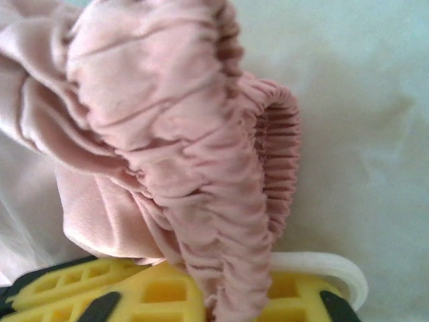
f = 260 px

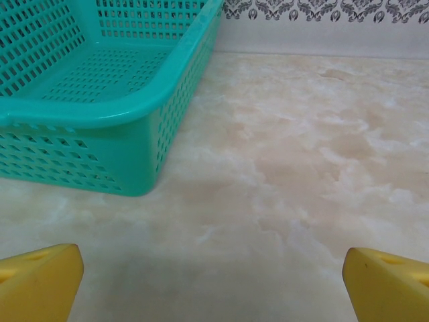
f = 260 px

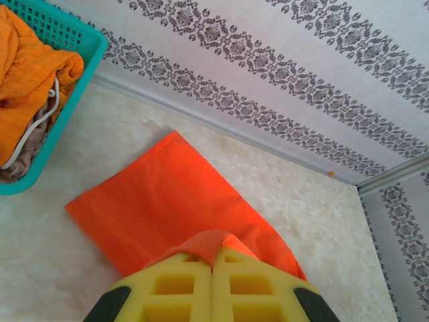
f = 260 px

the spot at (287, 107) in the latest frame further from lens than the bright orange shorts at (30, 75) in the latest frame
Yes.
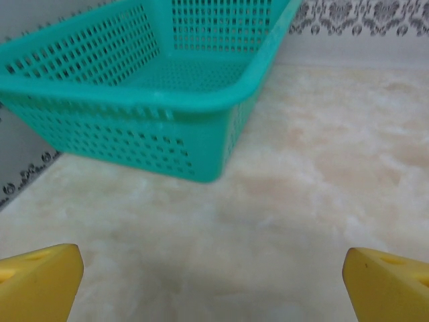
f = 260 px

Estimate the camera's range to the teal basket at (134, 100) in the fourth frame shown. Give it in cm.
14.9 centimeters.
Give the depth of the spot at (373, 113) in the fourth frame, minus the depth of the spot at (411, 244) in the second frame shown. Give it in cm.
12.7 centimeters.
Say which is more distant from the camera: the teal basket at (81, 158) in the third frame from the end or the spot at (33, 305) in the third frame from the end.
The teal basket at (81, 158) in the third frame from the end.
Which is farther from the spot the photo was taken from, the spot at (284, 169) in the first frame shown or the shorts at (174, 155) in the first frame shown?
The spot at (284, 169) in the first frame shown.
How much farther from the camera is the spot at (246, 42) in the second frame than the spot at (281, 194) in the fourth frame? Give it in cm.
19.6 centimeters.
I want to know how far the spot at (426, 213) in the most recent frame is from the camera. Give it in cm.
19.7 centimeters.
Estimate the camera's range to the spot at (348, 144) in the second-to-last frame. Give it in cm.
77.7 centimeters.
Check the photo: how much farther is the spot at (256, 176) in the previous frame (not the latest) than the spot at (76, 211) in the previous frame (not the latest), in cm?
25.7 centimeters.
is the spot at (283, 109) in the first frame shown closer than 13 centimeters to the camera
Yes.
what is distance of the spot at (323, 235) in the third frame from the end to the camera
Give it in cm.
18.1 centimeters.
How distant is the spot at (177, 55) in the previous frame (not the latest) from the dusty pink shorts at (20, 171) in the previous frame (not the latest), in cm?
36.4 centimeters.
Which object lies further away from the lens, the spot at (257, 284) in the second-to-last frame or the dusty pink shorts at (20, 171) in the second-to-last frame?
The dusty pink shorts at (20, 171) in the second-to-last frame.
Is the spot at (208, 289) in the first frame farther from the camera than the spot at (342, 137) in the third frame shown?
No.
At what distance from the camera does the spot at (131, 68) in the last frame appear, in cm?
40.2 centimeters.
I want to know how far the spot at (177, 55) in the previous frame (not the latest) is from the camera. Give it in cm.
55.2 centimeters.
